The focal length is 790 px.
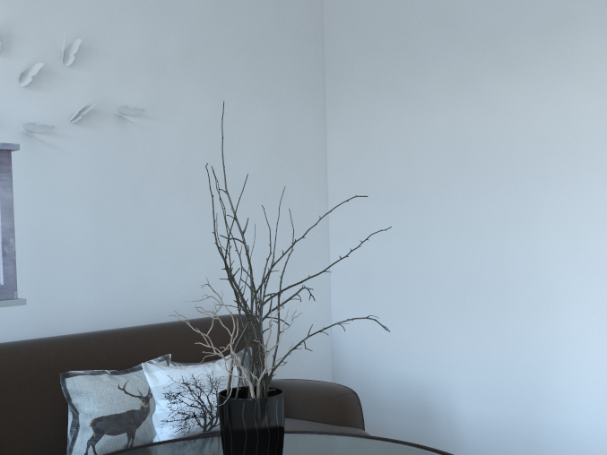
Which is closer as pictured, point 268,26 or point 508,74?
point 508,74

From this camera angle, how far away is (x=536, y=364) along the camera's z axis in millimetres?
3571

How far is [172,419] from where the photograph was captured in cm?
281

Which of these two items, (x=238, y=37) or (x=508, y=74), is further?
(x=238, y=37)

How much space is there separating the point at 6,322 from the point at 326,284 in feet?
6.15

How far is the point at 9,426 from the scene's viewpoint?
2631mm

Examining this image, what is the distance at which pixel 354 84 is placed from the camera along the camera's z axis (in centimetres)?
424

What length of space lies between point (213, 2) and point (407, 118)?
3.61 ft

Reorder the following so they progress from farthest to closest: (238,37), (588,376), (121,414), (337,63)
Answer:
(337,63)
(238,37)
(588,376)
(121,414)

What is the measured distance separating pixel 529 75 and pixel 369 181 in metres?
0.97

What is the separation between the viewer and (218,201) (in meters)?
3.77

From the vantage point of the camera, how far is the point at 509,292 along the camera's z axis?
3.65 m

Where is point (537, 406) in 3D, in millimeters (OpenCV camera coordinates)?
(1042, 799, 3569)

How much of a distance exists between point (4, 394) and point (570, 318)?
7.62ft

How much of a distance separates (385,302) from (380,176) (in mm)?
647

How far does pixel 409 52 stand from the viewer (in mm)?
4008

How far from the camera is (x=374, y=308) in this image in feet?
13.7

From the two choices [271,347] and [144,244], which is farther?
[271,347]

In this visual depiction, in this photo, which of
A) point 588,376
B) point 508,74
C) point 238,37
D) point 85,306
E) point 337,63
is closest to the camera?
point 85,306

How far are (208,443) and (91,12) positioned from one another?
6.00 ft

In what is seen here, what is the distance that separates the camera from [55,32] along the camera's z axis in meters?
3.15

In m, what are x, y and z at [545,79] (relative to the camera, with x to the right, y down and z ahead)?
(1.05, -0.64, 3.54)

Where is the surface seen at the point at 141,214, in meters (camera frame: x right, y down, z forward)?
(-0.71, -0.06, 3.43)
